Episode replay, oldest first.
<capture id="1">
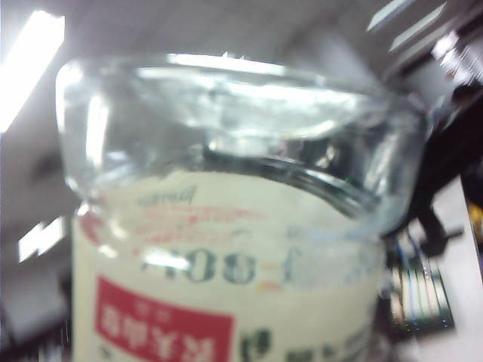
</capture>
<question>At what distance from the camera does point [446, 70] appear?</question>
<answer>5.13 m</answer>
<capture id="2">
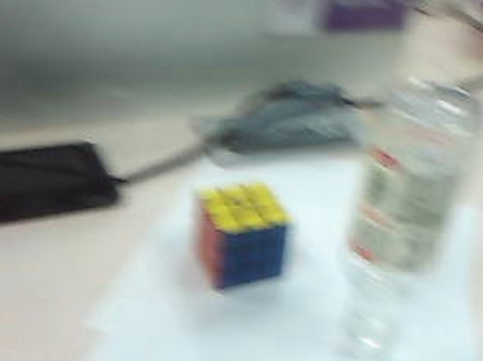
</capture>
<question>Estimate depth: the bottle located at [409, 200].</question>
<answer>0.41 m</answer>
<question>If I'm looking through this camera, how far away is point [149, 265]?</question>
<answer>0.58 m</answer>
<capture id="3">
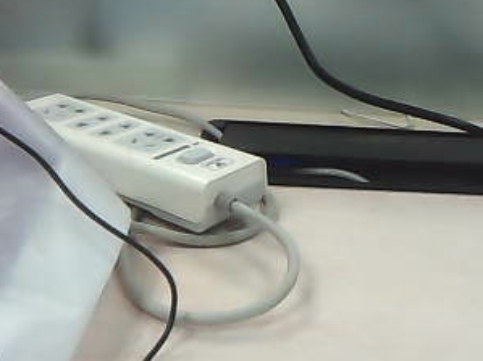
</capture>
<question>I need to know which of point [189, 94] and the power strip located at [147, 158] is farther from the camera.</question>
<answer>point [189, 94]</answer>
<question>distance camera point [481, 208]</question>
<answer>0.49 m</answer>
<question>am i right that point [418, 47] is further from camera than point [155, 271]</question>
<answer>yes</answer>
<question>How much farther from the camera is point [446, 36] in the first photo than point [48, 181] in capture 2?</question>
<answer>4.58 m</answer>
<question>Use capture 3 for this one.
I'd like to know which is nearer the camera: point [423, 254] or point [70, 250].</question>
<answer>point [70, 250]</answer>
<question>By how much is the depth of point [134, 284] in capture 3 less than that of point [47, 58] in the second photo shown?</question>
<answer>0.31 m</answer>
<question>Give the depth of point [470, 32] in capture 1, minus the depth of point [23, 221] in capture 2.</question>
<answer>4.47 m</answer>
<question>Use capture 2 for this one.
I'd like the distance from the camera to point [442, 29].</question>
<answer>1.07 m</answer>
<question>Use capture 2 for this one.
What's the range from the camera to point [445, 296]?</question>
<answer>0.57 m</answer>
